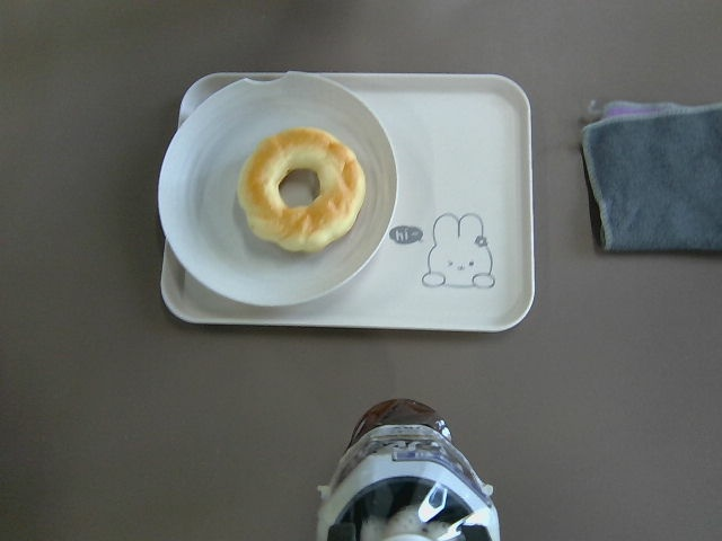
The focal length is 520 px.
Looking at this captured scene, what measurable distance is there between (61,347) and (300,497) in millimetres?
237

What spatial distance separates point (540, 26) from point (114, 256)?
0.432m

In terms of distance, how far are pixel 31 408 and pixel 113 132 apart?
249 mm

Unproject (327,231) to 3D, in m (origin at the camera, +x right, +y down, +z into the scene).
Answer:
(-0.028, -0.030, 0.418)

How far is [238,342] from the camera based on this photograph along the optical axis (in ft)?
1.423

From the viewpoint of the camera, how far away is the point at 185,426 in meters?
0.423

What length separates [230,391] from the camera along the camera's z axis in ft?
1.399

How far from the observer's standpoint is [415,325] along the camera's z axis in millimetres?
423

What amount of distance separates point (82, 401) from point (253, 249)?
0.188m

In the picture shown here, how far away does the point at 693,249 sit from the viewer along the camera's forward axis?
16.91 inches

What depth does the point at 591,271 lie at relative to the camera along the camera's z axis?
1.412 feet

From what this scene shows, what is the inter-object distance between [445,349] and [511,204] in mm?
136

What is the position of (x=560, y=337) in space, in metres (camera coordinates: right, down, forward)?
(0.160, 0.056, 0.421)

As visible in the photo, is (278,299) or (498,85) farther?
(498,85)

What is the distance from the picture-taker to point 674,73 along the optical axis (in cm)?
45.9

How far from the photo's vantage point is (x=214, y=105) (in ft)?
1.470

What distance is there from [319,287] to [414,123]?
0.170 metres

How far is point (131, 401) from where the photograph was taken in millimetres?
429

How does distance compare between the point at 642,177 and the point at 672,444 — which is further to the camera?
the point at 642,177

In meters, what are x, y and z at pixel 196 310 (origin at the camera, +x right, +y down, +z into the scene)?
(-0.139, 0.035, 0.437)

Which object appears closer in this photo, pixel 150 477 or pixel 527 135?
pixel 150 477
